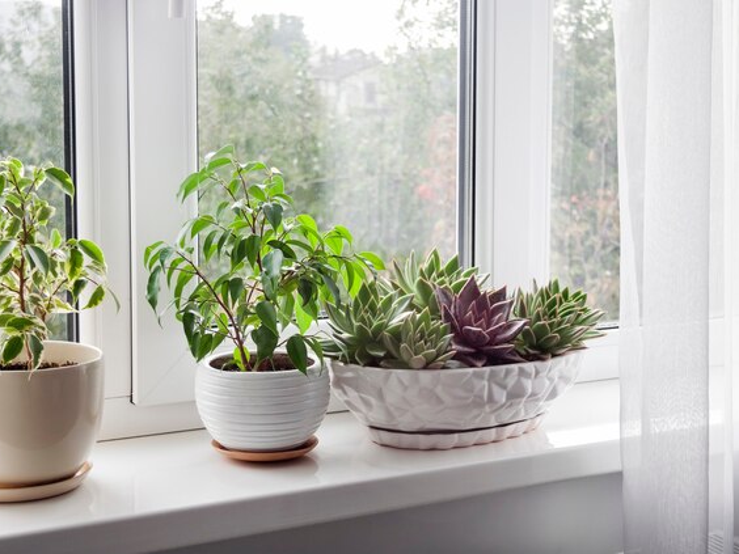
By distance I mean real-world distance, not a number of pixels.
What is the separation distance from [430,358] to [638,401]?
257 mm

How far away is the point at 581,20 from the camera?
150 cm

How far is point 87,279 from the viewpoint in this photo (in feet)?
3.48

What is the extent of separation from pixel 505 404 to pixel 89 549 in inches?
20.6

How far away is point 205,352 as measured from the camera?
1053 mm

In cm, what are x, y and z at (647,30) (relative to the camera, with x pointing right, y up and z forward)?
(33, 30, 107)

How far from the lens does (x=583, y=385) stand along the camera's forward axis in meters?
1.54

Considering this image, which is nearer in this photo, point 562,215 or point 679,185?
point 679,185

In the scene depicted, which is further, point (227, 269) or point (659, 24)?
point (227, 269)

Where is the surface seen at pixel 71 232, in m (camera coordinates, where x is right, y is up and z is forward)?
(-0.39, 0.06, 1.17)

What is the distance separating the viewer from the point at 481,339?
1136 millimetres

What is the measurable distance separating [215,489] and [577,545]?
22.0 inches

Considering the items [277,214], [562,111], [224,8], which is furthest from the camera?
[562,111]

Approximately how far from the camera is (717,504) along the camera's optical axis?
3.76 ft

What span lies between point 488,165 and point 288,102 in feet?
1.17

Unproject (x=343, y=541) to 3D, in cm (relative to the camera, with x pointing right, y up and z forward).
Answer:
(-3, -33, 112)

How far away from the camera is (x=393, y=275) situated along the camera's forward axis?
128 cm

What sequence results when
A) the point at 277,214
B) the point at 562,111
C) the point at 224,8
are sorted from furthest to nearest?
1. the point at 562,111
2. the point at 224,8
3. the point at 277,214

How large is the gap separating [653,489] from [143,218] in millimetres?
728

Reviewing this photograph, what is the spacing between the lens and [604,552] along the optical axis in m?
1.30

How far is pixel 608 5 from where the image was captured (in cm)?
152

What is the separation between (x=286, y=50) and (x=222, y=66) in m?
0.10

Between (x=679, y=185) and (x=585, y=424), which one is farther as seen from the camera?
(x=585, y=424)
